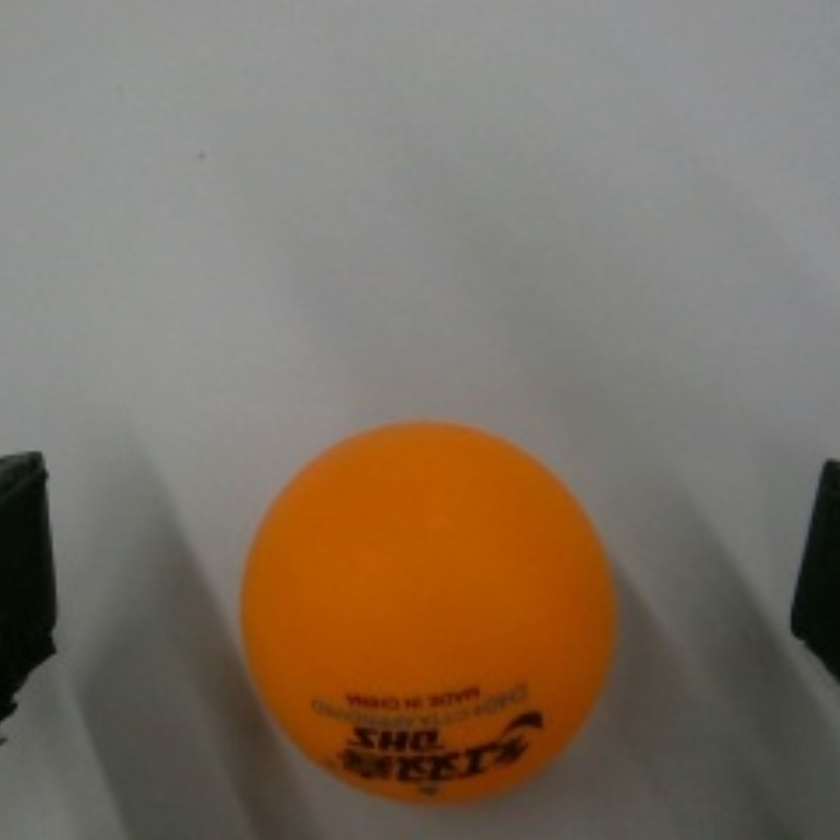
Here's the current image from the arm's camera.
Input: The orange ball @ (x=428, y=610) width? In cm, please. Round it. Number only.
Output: 4
